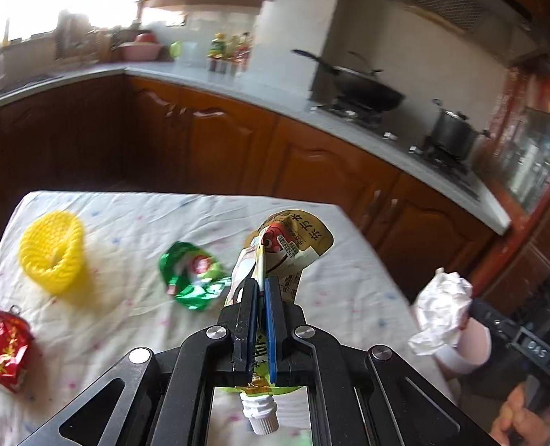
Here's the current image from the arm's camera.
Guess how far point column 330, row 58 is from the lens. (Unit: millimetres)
947 mm
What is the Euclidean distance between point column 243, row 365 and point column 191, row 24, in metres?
1.849 m
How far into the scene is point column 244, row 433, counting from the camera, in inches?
6.8 in
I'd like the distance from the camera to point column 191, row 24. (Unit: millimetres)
1199 mm
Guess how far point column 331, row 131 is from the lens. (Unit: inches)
29.3 in
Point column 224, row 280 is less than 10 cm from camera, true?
No
